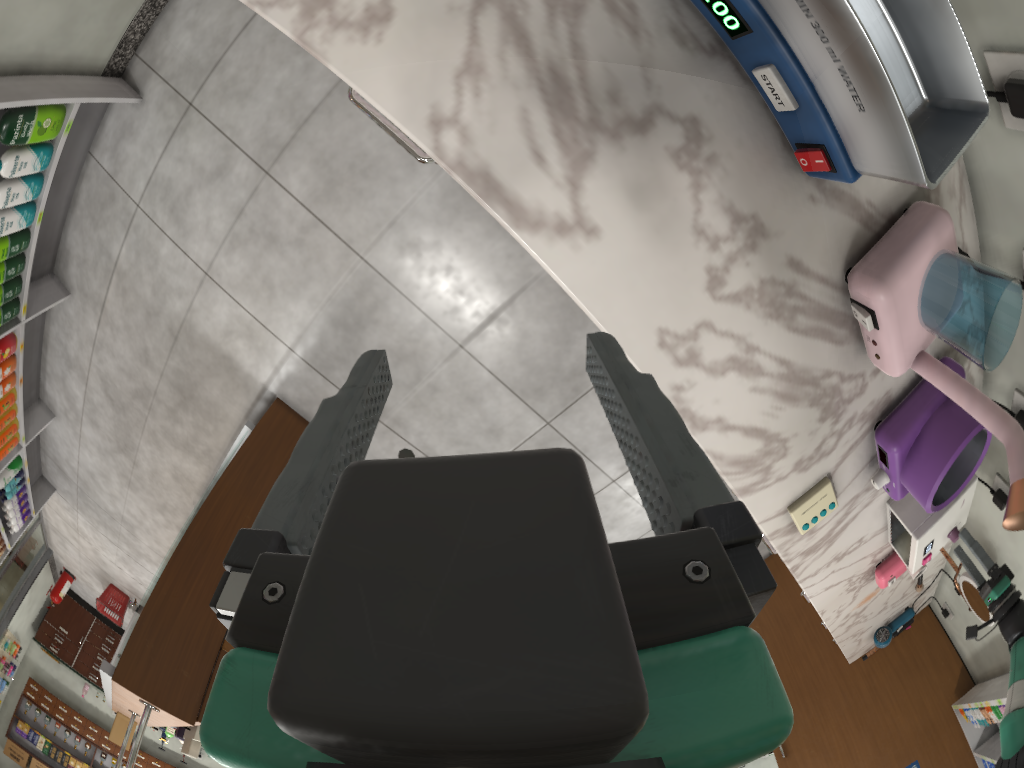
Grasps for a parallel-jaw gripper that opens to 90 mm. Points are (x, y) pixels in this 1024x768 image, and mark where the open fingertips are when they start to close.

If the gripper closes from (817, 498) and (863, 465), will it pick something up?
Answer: No

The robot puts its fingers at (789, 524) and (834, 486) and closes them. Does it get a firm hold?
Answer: Yes

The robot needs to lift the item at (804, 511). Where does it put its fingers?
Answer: [[786, 524], [836, 485]]

